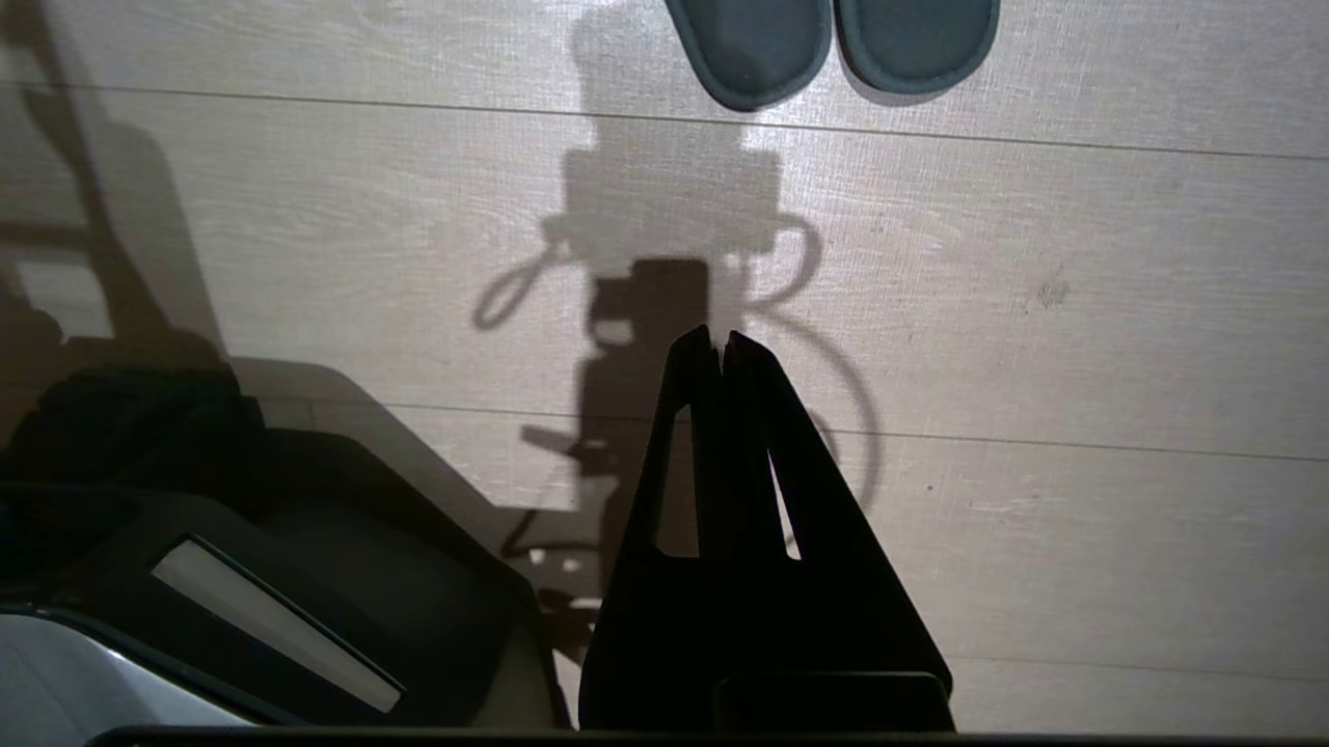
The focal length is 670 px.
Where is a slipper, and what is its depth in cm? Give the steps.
Pixel: (916, 43)
Edge pixels: (841, 47), (990, 47)
Apparent span = 990 − 841 = 149 px
Physical span ≈ 7.6 cm
Depth = focal length × physical span ÷ apparent span = 670 × 7.6 ÷ 149 = 34.2 cm
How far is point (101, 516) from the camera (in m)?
0.28
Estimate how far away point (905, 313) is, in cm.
43.6
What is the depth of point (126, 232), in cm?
42.6
